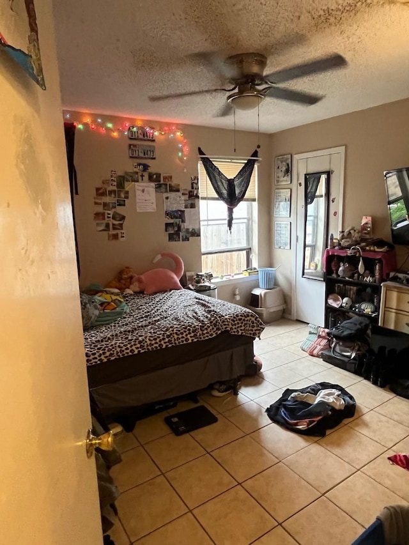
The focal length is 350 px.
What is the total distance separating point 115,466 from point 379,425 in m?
1.88

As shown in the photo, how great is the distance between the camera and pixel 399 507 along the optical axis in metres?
1.44

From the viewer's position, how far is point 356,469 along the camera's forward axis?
6.93 feet

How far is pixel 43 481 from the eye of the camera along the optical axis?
57cm

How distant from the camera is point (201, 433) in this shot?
8.14ft

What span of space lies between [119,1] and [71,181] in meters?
1.84

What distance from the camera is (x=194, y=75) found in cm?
247

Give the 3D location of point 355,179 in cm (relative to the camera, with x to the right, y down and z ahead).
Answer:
(166, -102, 379)

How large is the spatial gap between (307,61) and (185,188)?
2.11m

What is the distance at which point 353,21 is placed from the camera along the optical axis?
1.84m

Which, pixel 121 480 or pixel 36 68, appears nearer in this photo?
pixel 36 68

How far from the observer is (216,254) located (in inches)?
185

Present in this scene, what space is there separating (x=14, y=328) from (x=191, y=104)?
3199mm

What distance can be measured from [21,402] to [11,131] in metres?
0.39

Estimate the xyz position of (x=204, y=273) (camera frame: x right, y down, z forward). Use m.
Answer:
(0.00, 0.01, 4.44)

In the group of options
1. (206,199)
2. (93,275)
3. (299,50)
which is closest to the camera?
(299,50)

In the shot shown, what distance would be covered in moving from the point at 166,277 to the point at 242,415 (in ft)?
5.63

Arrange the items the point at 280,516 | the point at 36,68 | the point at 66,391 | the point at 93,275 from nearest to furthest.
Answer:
the point at 36,68 → the point at 66,391 → the point at 280,516 → the point at 93,275

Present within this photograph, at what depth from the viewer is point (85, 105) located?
3.19m

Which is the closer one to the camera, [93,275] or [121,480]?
[121,480]

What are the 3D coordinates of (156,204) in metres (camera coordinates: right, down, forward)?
(-0.56, -0.79, 4.00)

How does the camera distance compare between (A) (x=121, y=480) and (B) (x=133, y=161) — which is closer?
(A) (x=121, y=480)

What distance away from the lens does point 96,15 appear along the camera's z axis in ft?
5.62
